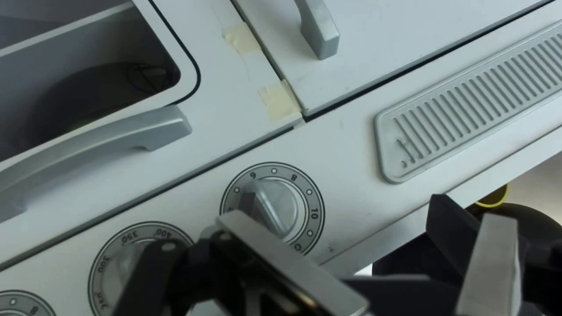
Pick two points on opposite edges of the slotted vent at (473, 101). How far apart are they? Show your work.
Physical size ~ 4.0 cm
Edges: (460, 74), (488, 130)
Size in the image = sqrt((488 - 460)**2 + (130 - 74)**2) = 63 px
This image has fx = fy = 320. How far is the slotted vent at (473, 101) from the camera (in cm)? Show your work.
Depth = focal length * physical size / size in the image = 320 * 4.0 / 63 = 20.3 cm
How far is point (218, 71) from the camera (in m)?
0.201
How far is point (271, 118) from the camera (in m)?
0.193
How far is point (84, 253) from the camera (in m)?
0.168
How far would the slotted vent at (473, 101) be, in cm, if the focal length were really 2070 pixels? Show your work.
Depth = focal length * physical size / size in the image = 2070 * 4.0 / 63 = 131.4 cm
